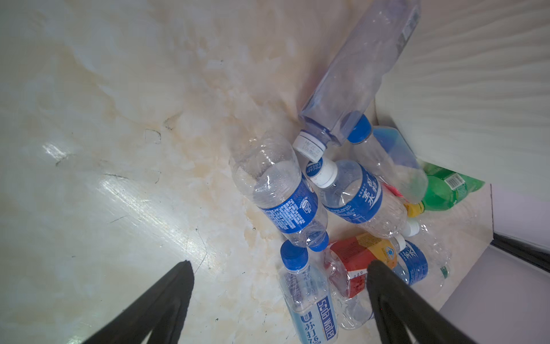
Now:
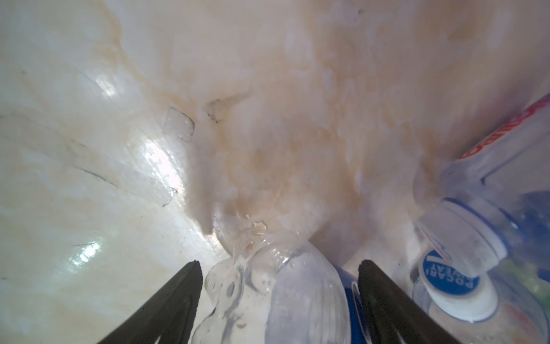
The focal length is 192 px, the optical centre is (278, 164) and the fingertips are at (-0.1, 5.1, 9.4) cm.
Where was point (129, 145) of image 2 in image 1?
[130, 154]
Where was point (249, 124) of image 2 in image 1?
[188, 125]
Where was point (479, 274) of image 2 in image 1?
[317, 159]
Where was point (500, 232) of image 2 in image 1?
[318, 138]
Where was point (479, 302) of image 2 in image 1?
[324, 172]
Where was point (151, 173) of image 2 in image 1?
[144, 166]
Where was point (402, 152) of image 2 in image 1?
[274, 115]
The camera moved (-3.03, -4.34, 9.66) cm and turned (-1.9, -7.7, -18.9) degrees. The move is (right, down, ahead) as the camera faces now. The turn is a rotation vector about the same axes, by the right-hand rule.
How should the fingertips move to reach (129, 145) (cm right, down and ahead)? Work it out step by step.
Same point in image 1: (130, 154)
Lens distortion: small
With the camera's turn undone = (130, 154) rotated by (1.9, 7.7, 18.9) degrees = (177, 109)
Shift in x = 177 - 129 = 48 px
Pixels from centre = 177 - 278 = -101 px
Depth = (focal length * move right - pixels from centre * move ahead) / shift = (192 * (-3.03) - (-101) * 9.66) / 48 = (-581.76 - (-975.66)) / 48 = 393.9 / 48 = 8.2 cm
Right of the camera = (x - centre x) * depth / focal length = (129 - 278) * 8.2 / 192 = -6.4 cm
Down from the camera = (y - centre y) * depth / focal length = (145 - 164) * 8.2 / 192 = -0.8 cm
Offset = (right, down, depth) - fingertips = (-6.4, -0.8, 8.2) - (-0.1, 5.1, 9.4) = (-6.3, -5.9, -1.2) cm
Between the fingers? no
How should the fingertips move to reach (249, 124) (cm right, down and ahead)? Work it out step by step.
Same point in image 1: (188, 125)
Lens distortion: small, but non-square pixels can throw off triangulation
Depth by eye: about 8.9 cm
Right of the camera: about -1.4 cm
Down from the camera: about -1.7 cm
Offset = (right, down, depth) - fingertips = (-1.4, -1.7, 8.9) - (-0.1, 5.1, 9.4) = (-1.3, -6.8, -0.5) cm
Between the fingers? no
